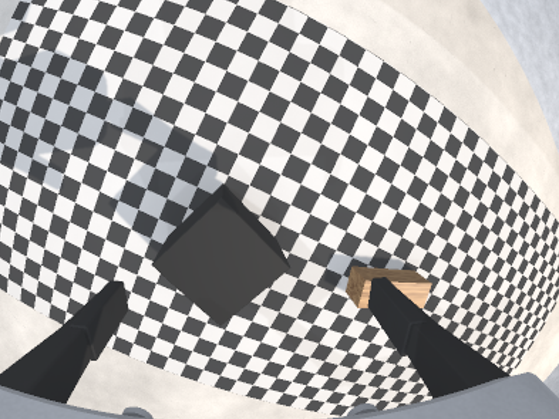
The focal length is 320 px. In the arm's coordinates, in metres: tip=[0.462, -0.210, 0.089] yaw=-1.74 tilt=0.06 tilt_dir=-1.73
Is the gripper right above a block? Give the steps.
Block: at (221, 256)
Going straight down, the gripper lands at: (243, 261)
Error right in the picture ≈ -0.011 m
Error up in the picture ≈ 0.003 m
Picture right, in the arm's axes = (cos(yaw), sin(yaw)) = (cos(-1.74), sin(-1.74)) = (-0.168, -0.986)
Picture up, in the arm's axes = (-sin(yaw), cos(yaw)) = (0.986, -0.168)
Move = error right · picture right + error up · picture up = -0.011 · (-0.168, -0.986) + 0.003 · (0.986, -0.168) = (0.005, 0.010) m
Target = tip + move = (0.462, -0.210) + (0.005, 0.010) = (0.467, -0.200) m
Distance to move = √(0.005² + 0.010²) = 0.011 m
Lined up (within 0.02 m)? 0.011 < 0.02, so yes
